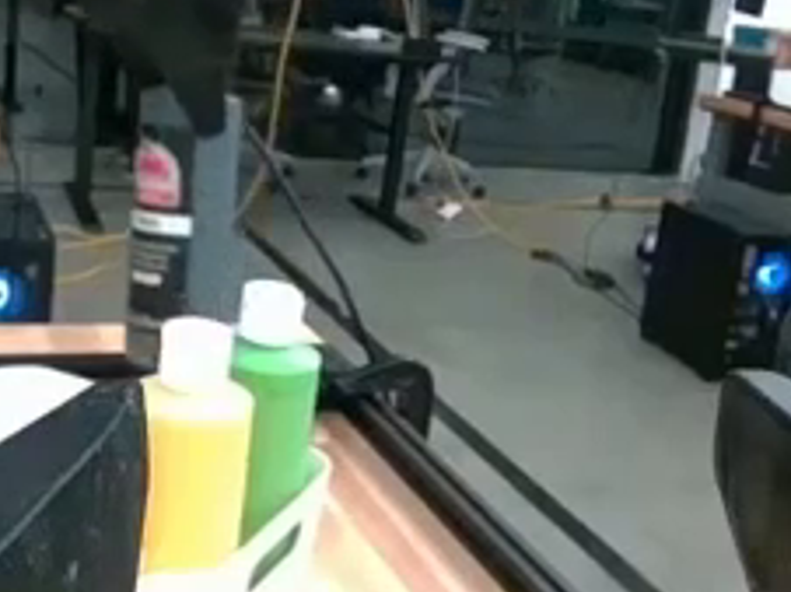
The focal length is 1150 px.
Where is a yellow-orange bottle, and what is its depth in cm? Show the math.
Position in the image: (197, 404)
Endpoints: (194, 570), (199, 321)
Size in pixels = √((199 − 194)² + (570 − 321)²) = 249 px
Actual size ≈ 9.7 cm
Depth = focal length × actual size / size in pixels = 1150 × 9.7 / 249 = 44.8 cm
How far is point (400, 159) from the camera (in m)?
5.142
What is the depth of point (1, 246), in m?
2.384
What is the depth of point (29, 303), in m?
2.399
